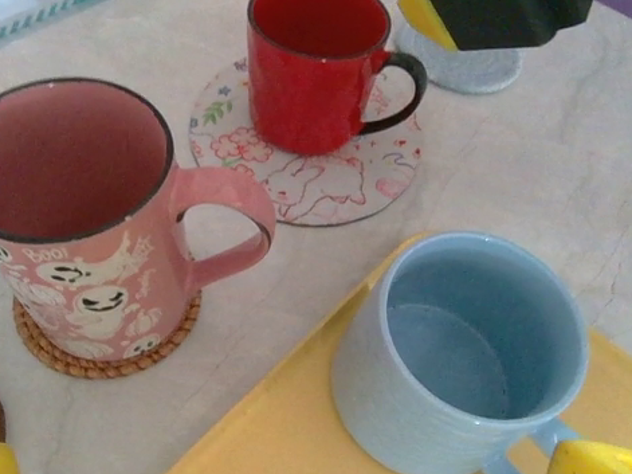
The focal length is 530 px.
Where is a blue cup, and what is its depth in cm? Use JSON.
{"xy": [460, 352], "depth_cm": 29.8}
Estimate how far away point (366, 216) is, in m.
0.355
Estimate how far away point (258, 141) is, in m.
0.382
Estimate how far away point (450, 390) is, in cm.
28.8
